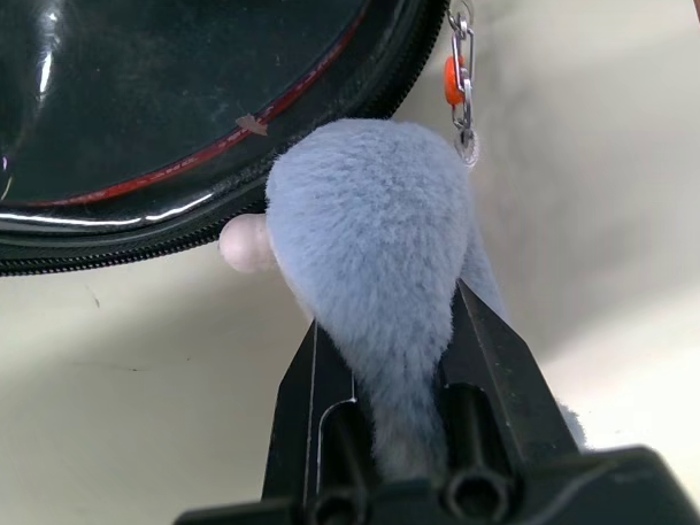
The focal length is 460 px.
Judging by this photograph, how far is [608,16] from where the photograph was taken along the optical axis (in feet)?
0.480

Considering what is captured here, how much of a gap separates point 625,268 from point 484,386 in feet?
0.368

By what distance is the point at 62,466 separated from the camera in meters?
0.137

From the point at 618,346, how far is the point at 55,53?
18.4 centimetres

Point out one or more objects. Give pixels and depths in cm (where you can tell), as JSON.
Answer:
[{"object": "short chain", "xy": [459, 56]}, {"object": "grey fuzzy charm", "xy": [370, 208], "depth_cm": 7.1}]

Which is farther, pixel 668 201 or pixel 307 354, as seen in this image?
pixel 668 201

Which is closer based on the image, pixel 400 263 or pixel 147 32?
pixel 400 263

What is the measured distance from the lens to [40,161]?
0.114 m

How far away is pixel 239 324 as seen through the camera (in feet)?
0.444

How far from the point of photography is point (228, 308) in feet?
0.443

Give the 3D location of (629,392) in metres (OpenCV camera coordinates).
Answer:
(0.090, 0.042, 0.145)

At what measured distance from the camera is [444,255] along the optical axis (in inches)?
2.86

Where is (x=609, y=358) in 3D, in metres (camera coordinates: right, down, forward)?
(0.084, 0.031, 0.145)

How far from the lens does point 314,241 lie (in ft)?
0.236

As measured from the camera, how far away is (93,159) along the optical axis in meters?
0.114

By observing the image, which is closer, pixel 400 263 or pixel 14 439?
pixel 400 263

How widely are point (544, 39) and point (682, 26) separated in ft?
0.164

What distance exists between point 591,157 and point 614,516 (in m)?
0.130
